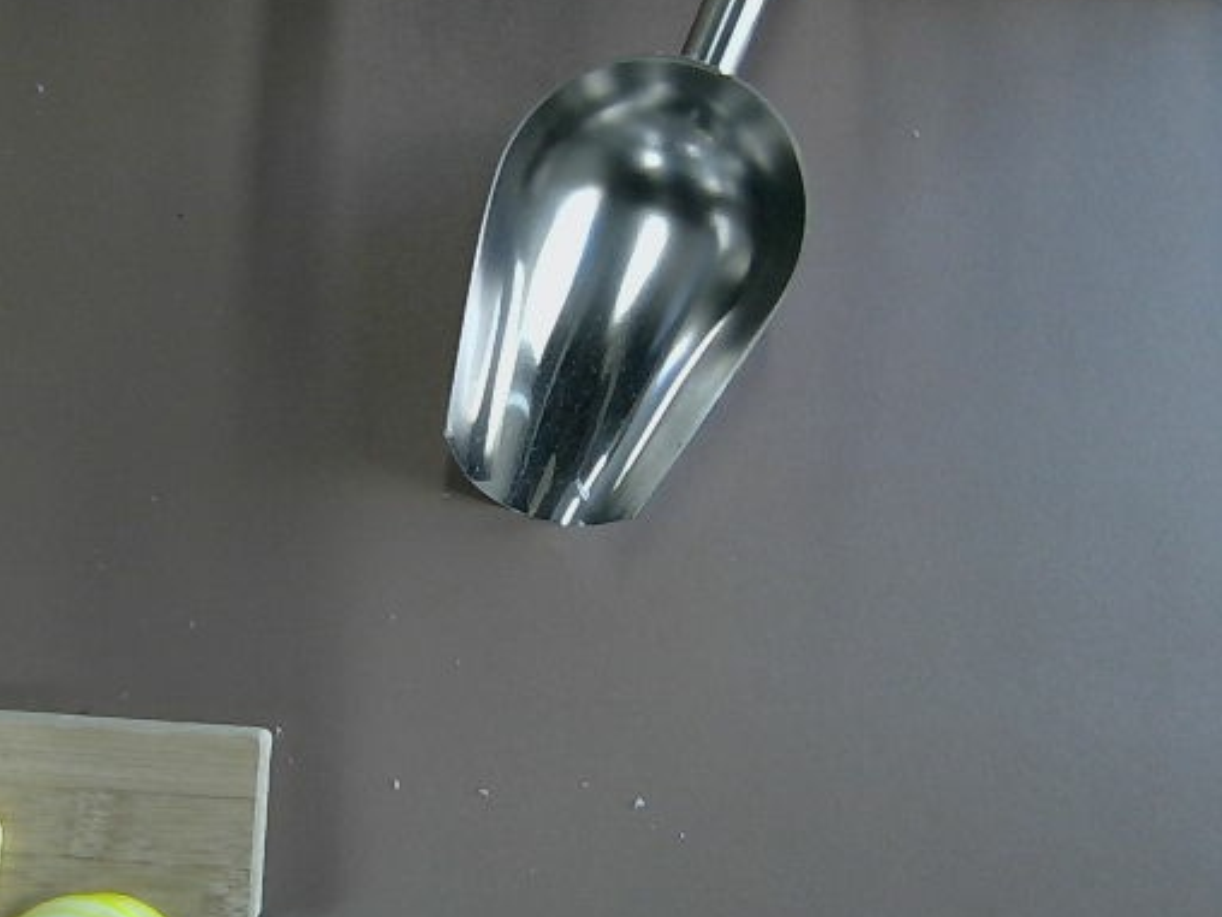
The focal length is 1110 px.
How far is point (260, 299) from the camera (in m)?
0.38
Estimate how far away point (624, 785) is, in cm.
37.3
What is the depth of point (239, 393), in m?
0.38
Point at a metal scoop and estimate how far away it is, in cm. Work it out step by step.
Pixel: (629, 311)
Opposite edges: (568, 525), (695, 16)
Size in the image = sqrt((695 - 568)**2 + (525 - 16)**2) = 525 px
Actual size ~ 16.3 cm
Depth = focal length * actual size / size in the image = 1110 * 16.3 / 525 = 34.5 cm
